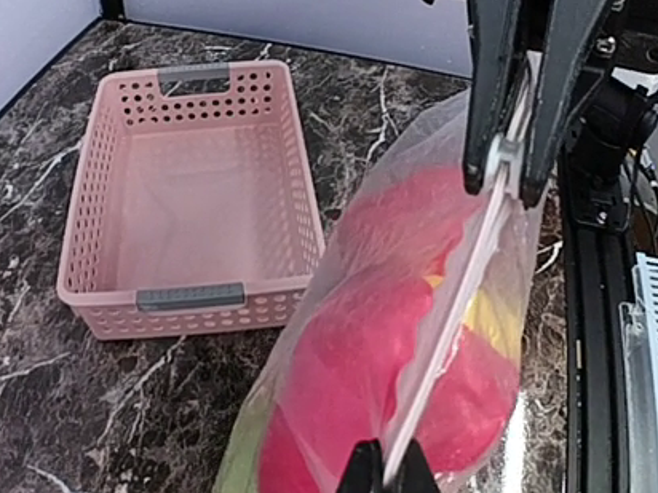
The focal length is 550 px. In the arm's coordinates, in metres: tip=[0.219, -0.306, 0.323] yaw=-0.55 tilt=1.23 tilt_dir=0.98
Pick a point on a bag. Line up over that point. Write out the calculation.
Bag: pixel (396, 351)
Where the gripper would land: (388, 460)
Error right in the picture ≈ 0.004 m
Error up in the picture ≈ 0.033 m
Picture right, in the arm's axes = (cos(yaw), sin(yaw)) = (cos(-0.55), sin(-0.55)) = (0.853, -0.523)
Picture up, in the arm's axes = (-sin(yaw), cos(yaw)) = (0.523, 0.853)
Move = error right × picture right + error up × picture up = 0.004 × (0.853, -0.523) + 0.033 × (0.523, 0.853) = (0.021, 0.026) m
Goal = tip + move = (0.219, -0.306) + (0.021, 0.026) = (0.240, -0.280) m
Length of the move = √(0.021² + 0.026²) = 0.033 m
Lined up already (within 0.02 m)? 0.033 ≥ 0.02, so no
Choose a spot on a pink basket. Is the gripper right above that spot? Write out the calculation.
Pink basket: pixel (194, 236)
Where the gripper would land: (388, 460)
Error right in the picture ≈ -0.146 m
Error up in the picture ≈ 0.294 m
Picture right, in the arm's axes = (cos(yaw), sin(yaw)) = (cos(-0.55), sin(-0.55)) = (0.853, -0.523)
Picture up, in the arm's axes = (-sin(yaw), cos(yaw)) = (0.523, 0.853)
Move = error right × picture right + error up × picture up = -0.146 × (0.853, -0.523) + 0.294 × (0.523, 0.853) = (0.029, 0.327) m
Goal = tip + move = (0.219, -0.306) + (0.029, 0.327) = (0.248, 0.021) m
Length of the move = √(0.029² + 0.327²) = 0.328 m
Lined up (within 0.02 m)? 0.328 ≥ 0.02, so no
